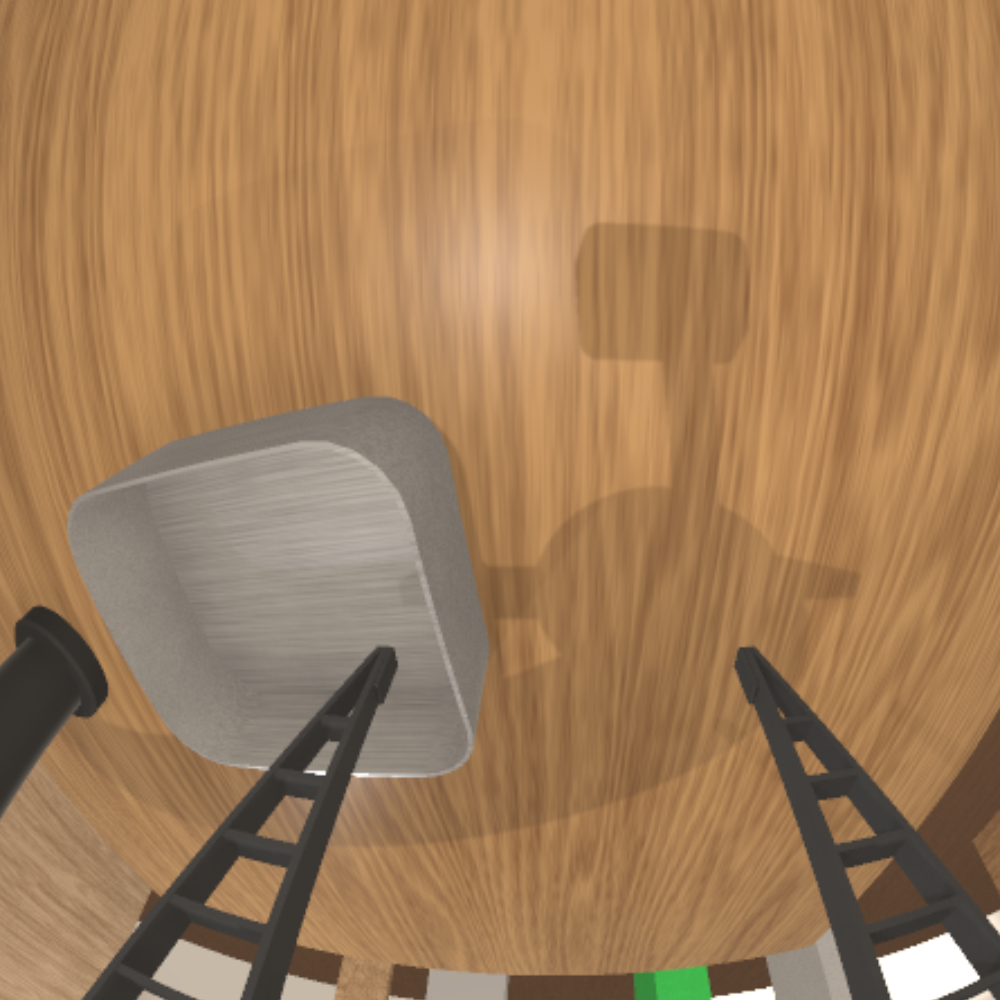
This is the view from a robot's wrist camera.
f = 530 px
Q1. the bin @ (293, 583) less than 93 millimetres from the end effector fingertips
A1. No.

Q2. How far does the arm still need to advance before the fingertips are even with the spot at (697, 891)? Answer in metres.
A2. Roughly 0.096 metres ahead of the tips.

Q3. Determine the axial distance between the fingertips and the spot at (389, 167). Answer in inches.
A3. 3.2 inches along the approach axis.

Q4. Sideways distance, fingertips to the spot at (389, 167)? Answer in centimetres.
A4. Maybe 6.3 centimetres to the left.

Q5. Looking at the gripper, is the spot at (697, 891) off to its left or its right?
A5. That's right.

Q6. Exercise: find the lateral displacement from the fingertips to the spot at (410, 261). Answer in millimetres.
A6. About 56 millimetres to the left, I think.

